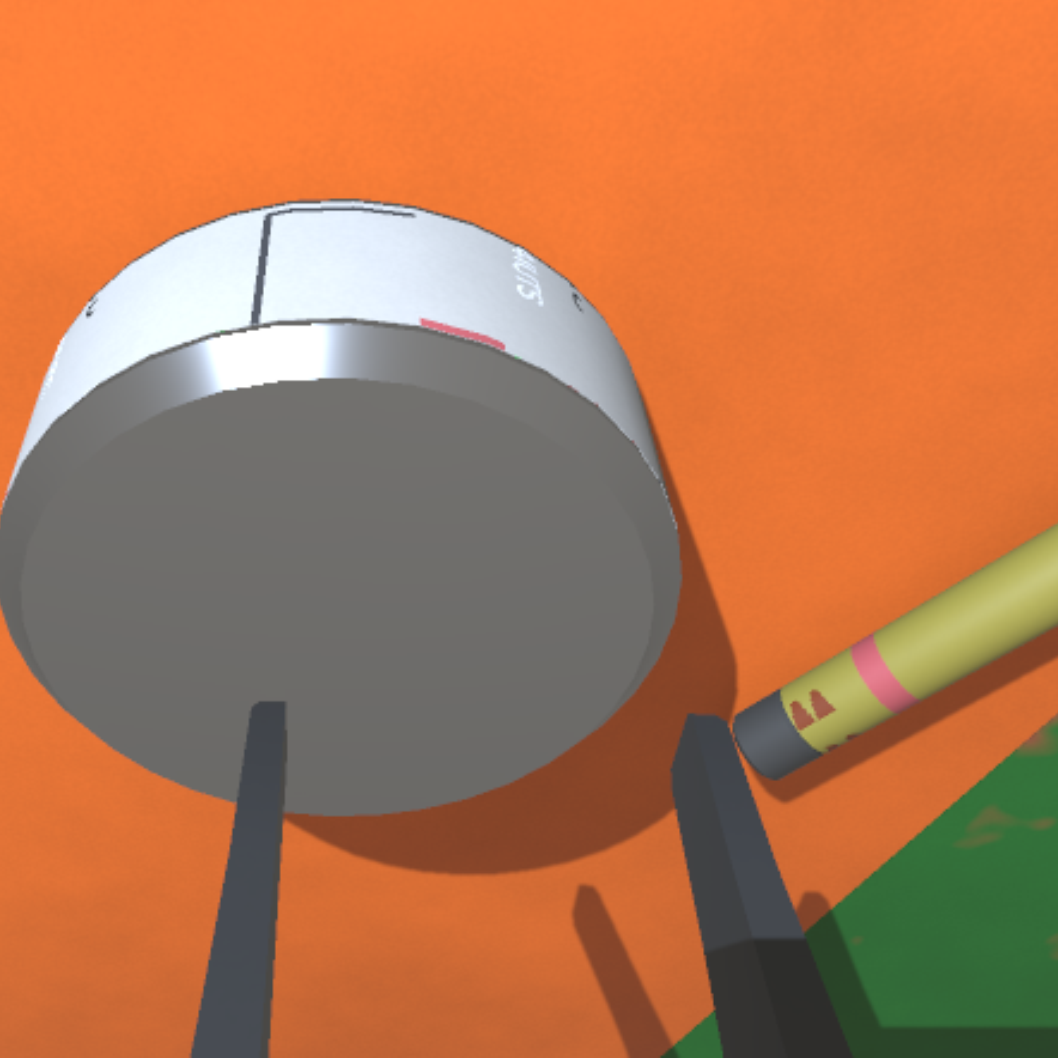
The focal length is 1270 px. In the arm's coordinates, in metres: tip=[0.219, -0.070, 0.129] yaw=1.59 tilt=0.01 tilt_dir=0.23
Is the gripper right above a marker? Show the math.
Marker: pixel (937, 642)
Going straight down, the gripper lands at: (461, 482)
Error right in the image ≈ 0.078 m
Error up in the image ≈ -0.051 m
Image right, in the arm's axes = (cos(yaw), sin(yaw)) = (cos(1.59), sin(1.59)) = (-0.019, 1.000)
Image up, in the arm's axes = (-sin(yaw), cos(yaw)) = (-1.000, -0.019)
Move = error right × image right + error up × image up = 0.078 × (-0.019, 1.000) + (-0.051) × (-1.000, -0.019) = (0.050, 0.079) m
Goal = tip + move = (0.219, -0.070) + (0.050, 0.079) = (0.269, 0.009) m
Distance to move = √(0.050² + 0.079²) = 0.093 m
Lined up (within 0.02 m)? 0.093 ≥ 0.02, so no
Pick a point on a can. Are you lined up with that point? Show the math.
Can: pixel (341, 508)
Going straight down, the gripper lands at: (461, 482)
Error right in the image ≈ -0.013 m
Error up in the image ≈ -0.005 m
Image right, in the arm's axes = (cos(yaw), sin(yaw)) = (cos(1.59), sin(1.59)) = (-0.019, 1.000)
Image up, in the arm's axes = (-sin(yaw), cos(yaw)) = (-1.000, -0.019)
Move = error right × image right + error up × image up = -0.013 × (-0.019, 1.000) + (-0.005) × (-1.000, -0.019) = (0.005, -0.013) m
Goal = tip + move = (0.219, -0.070) + (0.005, -0.013) = (0.224, -0.083) m
Distance to move = √(0.005² + (-0.013)²) = 0.014 m
Lined up (within 0.02 m)? 0.014 < 0.02, so yes
